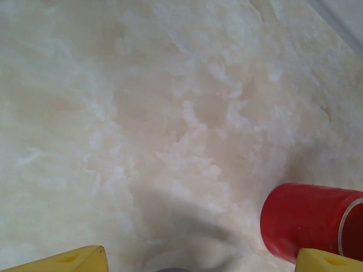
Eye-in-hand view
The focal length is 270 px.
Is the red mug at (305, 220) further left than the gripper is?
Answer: Nope.
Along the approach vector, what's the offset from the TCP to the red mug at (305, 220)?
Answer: Approximately 0.128 m.
